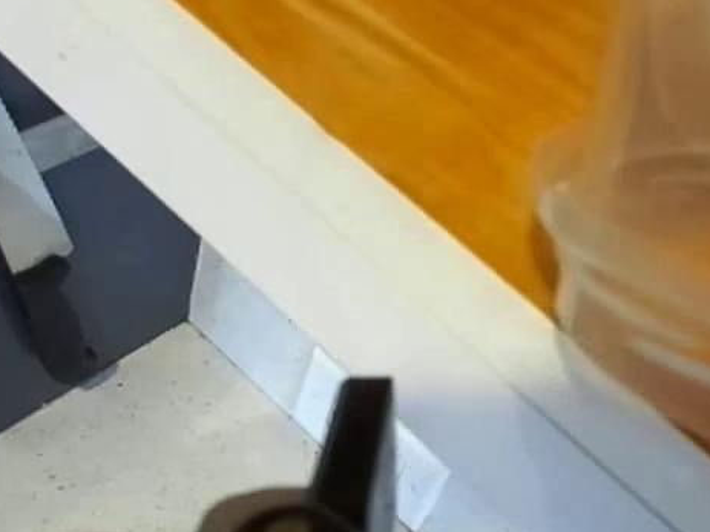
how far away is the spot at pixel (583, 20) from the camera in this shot 9.5in.
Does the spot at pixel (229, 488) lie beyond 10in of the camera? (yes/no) Yes.
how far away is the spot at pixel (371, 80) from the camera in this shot 8.3in.
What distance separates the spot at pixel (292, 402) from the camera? 32.4in.
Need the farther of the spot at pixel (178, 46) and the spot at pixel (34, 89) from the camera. The spot at pixel (34, 89).
